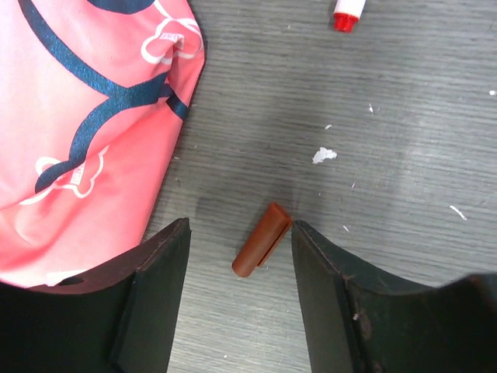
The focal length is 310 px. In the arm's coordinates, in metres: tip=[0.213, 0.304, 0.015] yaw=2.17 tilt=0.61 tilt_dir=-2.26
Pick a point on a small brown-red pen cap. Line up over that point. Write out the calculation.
Small brown-red pen cap: pixel (261, 240)
Where the gripper would land: (242, 222)
Gap right in the picture ≈ 0.010 m
Gap up in the picture ≈ -0.007 m
Picture right, in the arm's axes = (cos(yaw), sin(yaw)) = (cos(2.17), sin(2.17)) = (-0.564, 0.826)
Picture up, in the arm's axes = (-sin(yaw), cos(yaw)) = (-0.826, -0.564)
Move = gap right × picture right + gap up × picture up = 0.010 × (-0.564, 0.826) + (-0.007) × (-0.826, -0.564) = (0.000, 0.012) m
New position = tip + move = (0.213, 0.304) + (0.000, 0.012) = (0.213, 0.316) m
Length of the move = √(0.000² + 0.012²) = 0.012 m
Lined up to begin with (within 0.02 m)? 0.012 < 0.02, so yes
